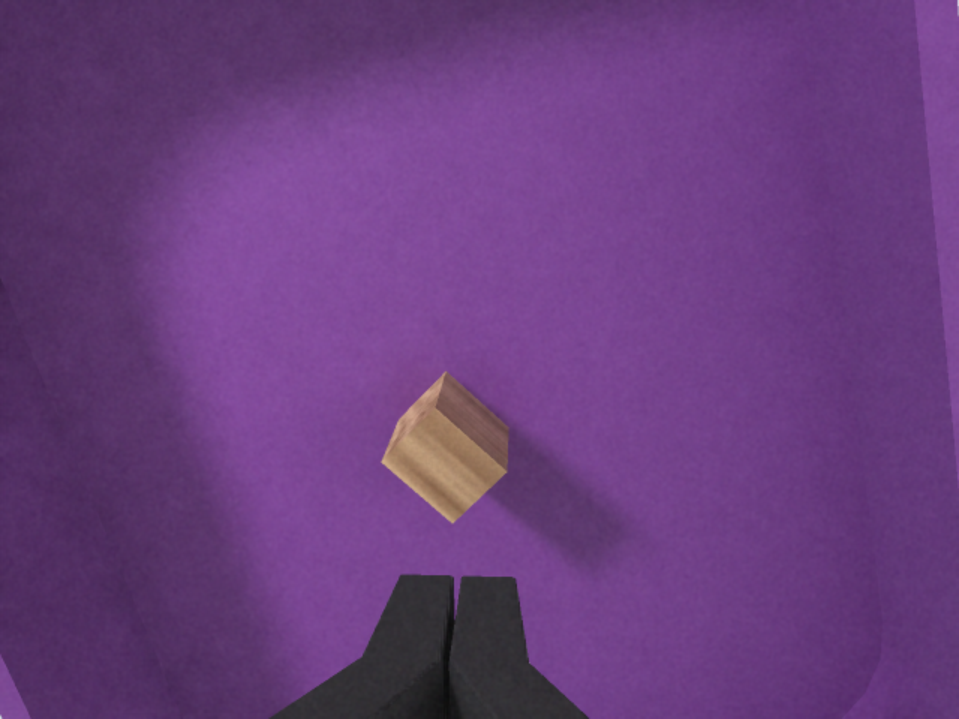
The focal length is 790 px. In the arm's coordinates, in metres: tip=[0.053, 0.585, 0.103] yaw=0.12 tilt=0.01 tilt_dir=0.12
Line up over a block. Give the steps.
Block: at (448, 448)
Where the gripper would land: (478, 462)
Gap right in the image: about -0.008 m
Gap up in the image: about 0.004 m
Image right, in the arm's axes = (cos(yaw), sin(yaw)) = (cos(0.12), sin(0.12)) = (0.993, 0.120)
Image up, in the arm's axes = (-sin(yaw), cos(yaw)) = (-0.120, 0.993)
Move = gap right * image right + gap up * image up = -0.008 * (0.993, 0.120) + 0.004 * (-0.120, 0.993) = (-0.008, 0.003) m
Target = tip + move = (0.053, 0.585) + (-0.008, 0.003) = (0.045, 0.588) m
Length of the move = sqrt((-0.008)^2 + 0.003^2) = 0.009 m
Lined up already (within 0.02 m)? 0.009 < 0.02, so yes
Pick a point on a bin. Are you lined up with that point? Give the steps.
Bin: at (525, 249)
Where the gripper would land: (478, 462)
Gap right in the image: about 0.011 m
Gap up in the image: about 0.046 m
Image right, in the arm's axes = (cos(yaw), sin(yaw)) = (cos(0.12), sin(0.12)) = (0.993, 0.120)
Image up, in the arm's axes = (-sin(yaw), cos(yaw)) = (-0.120, 0.993)
Move = gap right * image right + gap up * image up = 0.011 * (0.993, 0.120) + 0.046 * (-0.120, 0.993) = (0.005, 0.047) m
Target = tip + move = (0.053, 0.585) + (0.005, 0.047) = (0.058, 0.632) m
Length of the move = sqrt(0.005^2 + 0.047^2) = 0.047 m
Lined up (within 0.02 m)? 0.047 >= 0.02, so no
